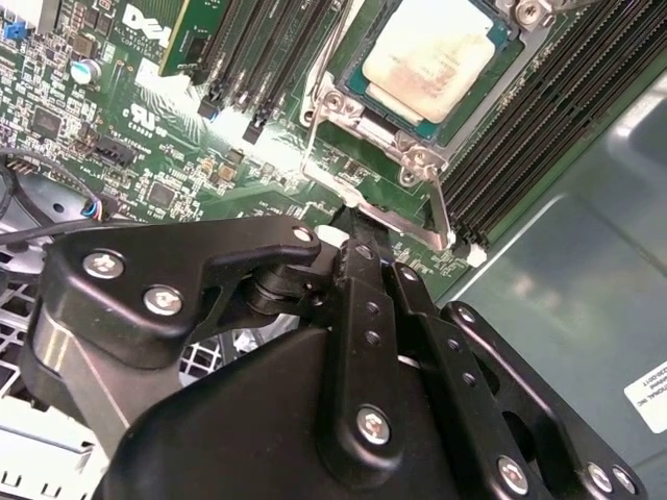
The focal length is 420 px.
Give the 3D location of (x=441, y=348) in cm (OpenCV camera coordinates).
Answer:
(2.4, 2.2, 9.1)

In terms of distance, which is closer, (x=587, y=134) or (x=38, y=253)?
(x=587, y=134)

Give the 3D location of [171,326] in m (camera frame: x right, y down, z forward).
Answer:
(-0.026, 0.013, 0.066)

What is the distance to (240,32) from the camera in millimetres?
165

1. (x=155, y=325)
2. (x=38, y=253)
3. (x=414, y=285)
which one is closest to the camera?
(x=155, y=325)

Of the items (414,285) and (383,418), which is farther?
(414,285)

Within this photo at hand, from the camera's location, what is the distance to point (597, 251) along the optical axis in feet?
0.549

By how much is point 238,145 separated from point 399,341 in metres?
0.129

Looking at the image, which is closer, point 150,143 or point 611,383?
point 611,383

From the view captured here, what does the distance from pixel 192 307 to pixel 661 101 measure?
0.209 meters

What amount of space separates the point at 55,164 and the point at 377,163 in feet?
0.512

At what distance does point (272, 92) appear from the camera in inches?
7.05

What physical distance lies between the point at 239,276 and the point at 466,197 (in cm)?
14.1

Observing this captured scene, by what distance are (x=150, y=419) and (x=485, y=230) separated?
192 millimetres

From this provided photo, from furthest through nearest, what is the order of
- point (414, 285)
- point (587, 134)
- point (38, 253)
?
point (38, 253) > point (587, 134) > point (414, 285)

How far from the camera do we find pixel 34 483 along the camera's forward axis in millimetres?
205

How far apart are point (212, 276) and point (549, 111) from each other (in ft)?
0.553

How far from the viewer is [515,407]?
10.0 centimetres

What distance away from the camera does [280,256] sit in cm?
10.7

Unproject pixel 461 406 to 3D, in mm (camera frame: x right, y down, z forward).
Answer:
(24, 29, 76)

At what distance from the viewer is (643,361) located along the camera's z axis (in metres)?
0.133

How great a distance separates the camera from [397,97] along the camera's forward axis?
17.4 centimetres

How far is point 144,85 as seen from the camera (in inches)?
7.07
